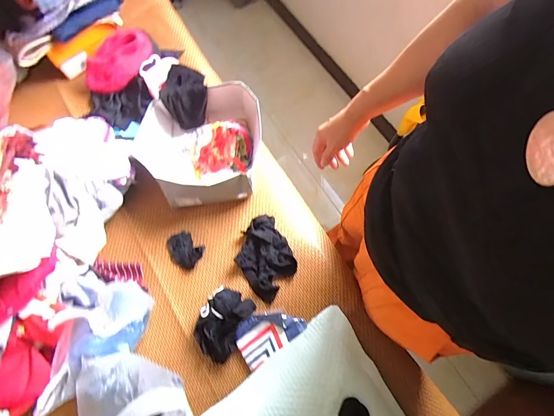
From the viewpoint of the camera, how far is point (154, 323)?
0.746 m

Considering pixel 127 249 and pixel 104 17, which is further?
pixel 104 17

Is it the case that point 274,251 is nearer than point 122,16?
Yes

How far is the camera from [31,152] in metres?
0.704

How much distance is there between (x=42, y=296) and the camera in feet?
2.187

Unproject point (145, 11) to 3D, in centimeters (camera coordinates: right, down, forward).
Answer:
(-46.8, -69.8, 113.7)

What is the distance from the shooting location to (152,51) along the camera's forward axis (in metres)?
1.001

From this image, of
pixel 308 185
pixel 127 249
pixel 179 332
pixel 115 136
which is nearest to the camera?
pixel 179 332

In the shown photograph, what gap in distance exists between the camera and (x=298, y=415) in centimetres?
54.9

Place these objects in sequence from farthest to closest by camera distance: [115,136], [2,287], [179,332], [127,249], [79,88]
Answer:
1. [79,88]
2. [115,136]
3. [127,249]
4. [179,332]
5. [2,287]

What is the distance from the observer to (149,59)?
0.993 metres

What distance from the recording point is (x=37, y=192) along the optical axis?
691 millimetres

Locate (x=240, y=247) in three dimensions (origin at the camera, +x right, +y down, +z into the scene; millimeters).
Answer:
(-91, 100, 801)

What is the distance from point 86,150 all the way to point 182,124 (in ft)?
0.815

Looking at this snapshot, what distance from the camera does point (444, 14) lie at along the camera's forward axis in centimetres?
36.3

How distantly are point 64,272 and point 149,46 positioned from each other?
71.2cm

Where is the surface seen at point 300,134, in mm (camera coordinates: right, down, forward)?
(114, -351, 1519)

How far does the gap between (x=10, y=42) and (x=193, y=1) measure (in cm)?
138.5

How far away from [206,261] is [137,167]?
31.1 cm

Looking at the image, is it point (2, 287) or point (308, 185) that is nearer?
point (2, 287)

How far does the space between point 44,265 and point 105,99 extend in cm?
57.4

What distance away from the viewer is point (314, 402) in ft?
1.809

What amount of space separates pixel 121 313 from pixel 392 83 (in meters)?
0.653
